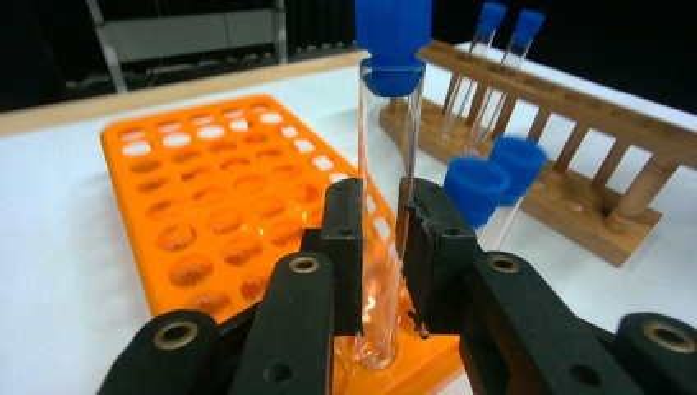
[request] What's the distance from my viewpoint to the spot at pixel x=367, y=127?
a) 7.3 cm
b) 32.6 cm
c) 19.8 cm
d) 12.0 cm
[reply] a
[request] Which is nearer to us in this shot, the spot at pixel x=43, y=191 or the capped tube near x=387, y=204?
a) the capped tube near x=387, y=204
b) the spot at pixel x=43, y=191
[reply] a
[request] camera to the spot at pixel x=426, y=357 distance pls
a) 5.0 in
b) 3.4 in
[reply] a
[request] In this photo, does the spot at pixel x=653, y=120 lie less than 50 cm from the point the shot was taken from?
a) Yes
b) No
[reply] a
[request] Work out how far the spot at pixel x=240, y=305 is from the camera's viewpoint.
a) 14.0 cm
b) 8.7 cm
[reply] a
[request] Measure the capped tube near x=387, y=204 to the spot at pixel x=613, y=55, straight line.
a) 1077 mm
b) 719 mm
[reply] a
